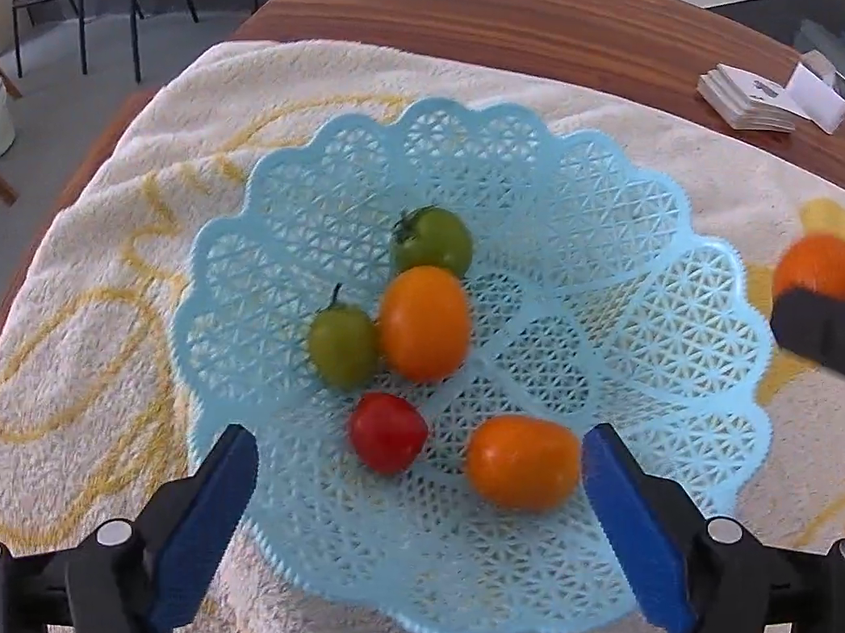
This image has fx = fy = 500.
The side of the image the red tomato located at [386, 430] must move toward to reach the blue lattice basket located at [606, 314] is the right.
from the camera's view, the green fruit located at [431, 234] is, relative to the blue lattice basket located at [606, 314], on the left.
Considering only the image's vertical axis, the way the blue lattice basket located at [606, 314] lies from the red tomato located at [386, 430] is up.
Along the image's vertical axis, the red tomato located at [386, 430] is displaced from the green fruit located at [431, 234] in this direction: down.
